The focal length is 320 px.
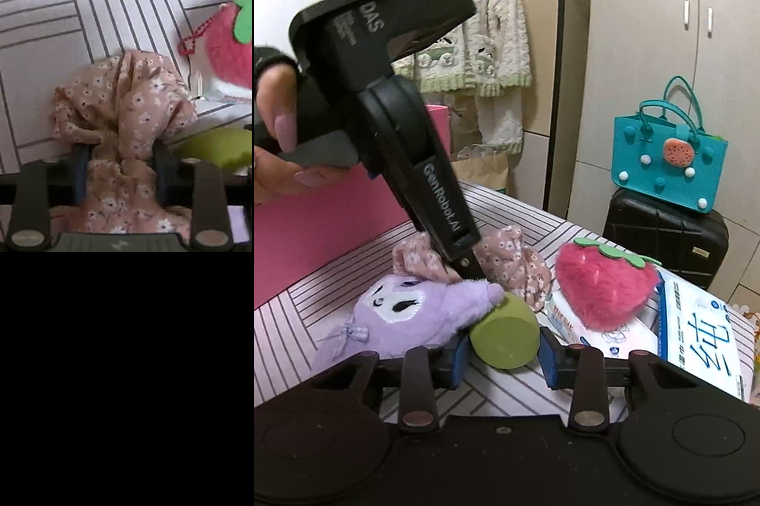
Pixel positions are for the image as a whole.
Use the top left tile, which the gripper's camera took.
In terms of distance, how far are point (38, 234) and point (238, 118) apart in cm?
15.7

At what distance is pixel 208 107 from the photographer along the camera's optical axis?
0.187m

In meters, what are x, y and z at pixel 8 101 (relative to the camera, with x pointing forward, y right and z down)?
(0.166, -0.065, -0.013)

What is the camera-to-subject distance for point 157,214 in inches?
4.78

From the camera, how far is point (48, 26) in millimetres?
177

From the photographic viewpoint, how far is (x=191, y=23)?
0.642 ft

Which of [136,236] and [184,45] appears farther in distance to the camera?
[184,45]

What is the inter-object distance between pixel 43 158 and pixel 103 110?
0.145ft

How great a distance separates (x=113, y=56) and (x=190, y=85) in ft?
0.164

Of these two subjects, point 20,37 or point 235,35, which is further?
point 20,37

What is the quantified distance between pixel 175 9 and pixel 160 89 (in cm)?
8.0

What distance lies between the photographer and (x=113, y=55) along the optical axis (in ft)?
0.595

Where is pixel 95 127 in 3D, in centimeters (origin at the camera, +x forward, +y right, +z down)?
(15.2, -1.5, 0.1)

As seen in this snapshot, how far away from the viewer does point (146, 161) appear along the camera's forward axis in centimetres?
13.8

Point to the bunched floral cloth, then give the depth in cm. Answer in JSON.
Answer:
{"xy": [127, 101], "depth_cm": 14.2}

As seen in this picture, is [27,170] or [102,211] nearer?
[27,170]

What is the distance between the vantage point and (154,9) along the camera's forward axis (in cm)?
19.2

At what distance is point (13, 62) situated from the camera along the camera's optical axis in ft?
0.557
